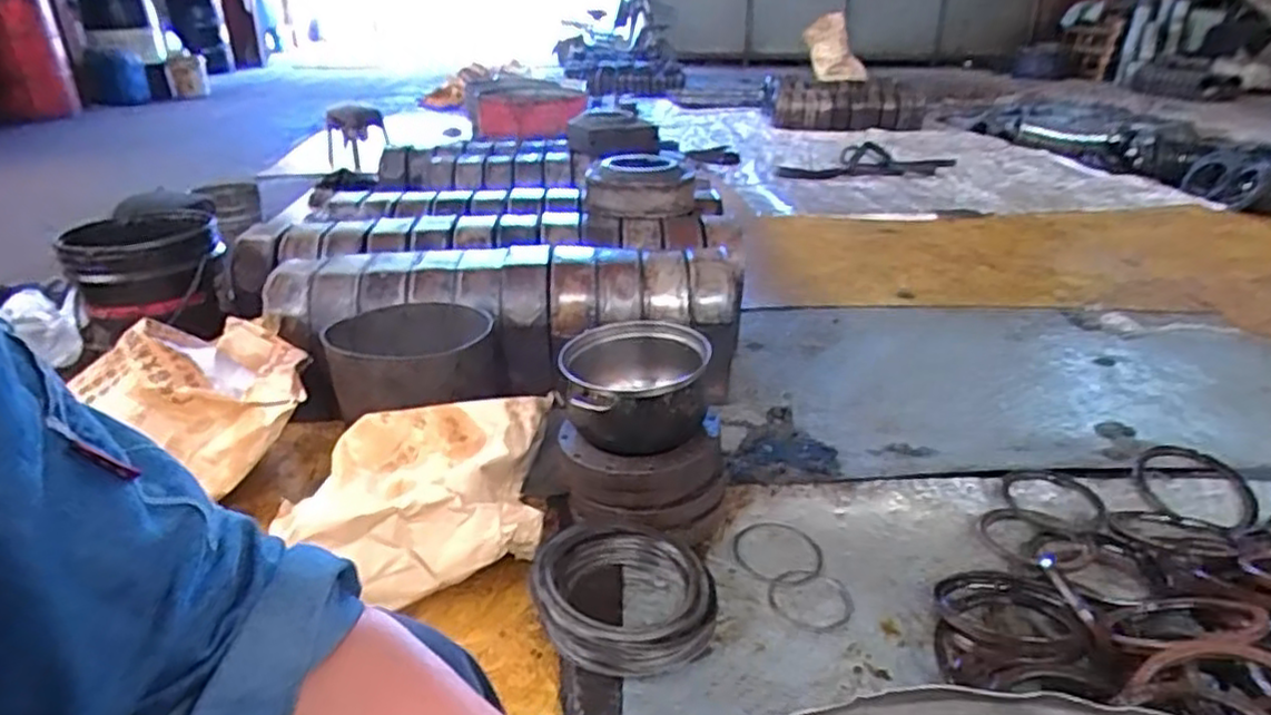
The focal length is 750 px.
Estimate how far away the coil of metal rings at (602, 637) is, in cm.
96.6
